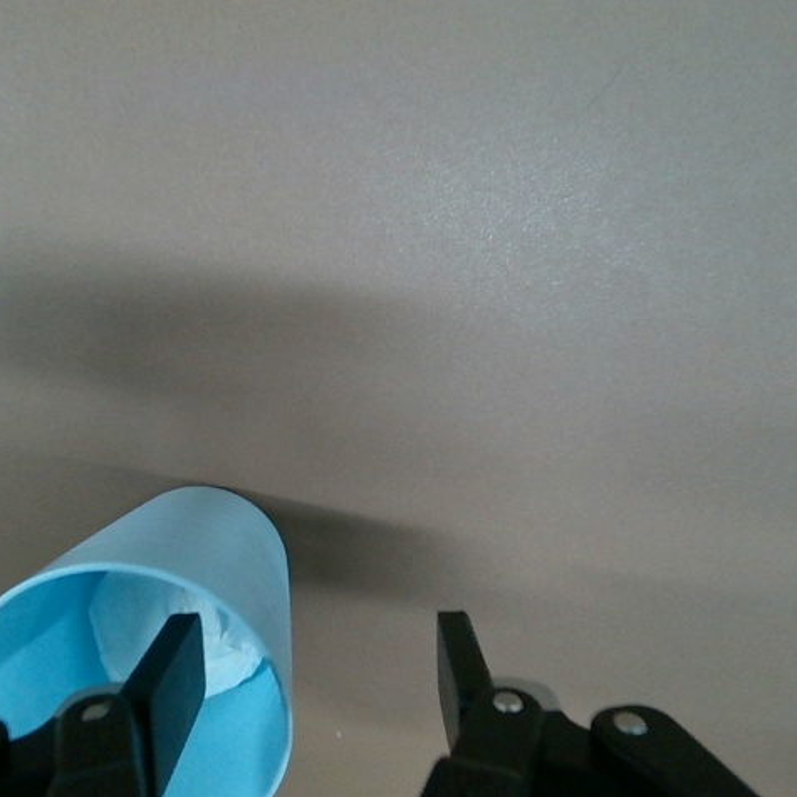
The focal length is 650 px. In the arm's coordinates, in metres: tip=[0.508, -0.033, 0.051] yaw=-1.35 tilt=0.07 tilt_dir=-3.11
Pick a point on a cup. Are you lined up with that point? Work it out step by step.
Cup: at (239, 562)
Going straight down, the gripper lands at: (331, 547)
Offset right in the picture ≈ -0.022 m
Offset up in the picture ≈ 0.018 m (as if seen from straight overhead; perspective puts the point's pixel below the landing spot)
Picture right, in the arm's axes = (cos(yaw), sin(yaw)) = (cos(-1.35), sin(-1.35)) = (0.219, -0.976)
Picture up, in the arm's axes = (-sin(yaw), cos(yaw)) = (0.976, 0.219)
Move = offset right × picture right + offset up × picture up = -0.022 × (0.219, -0.976) + 0.018 × (0.976, 0.219) = (0.013, 0.025) m
Goal = tip + move = (0.508, -0.033) + (0.013, 0.025) = (0.521, -0.008) m
Length of the move = √(0.013² + 0.025²) = 0.028 m
Lined up (within 0.02 m)? 0.028 ≥ 0.02, so no
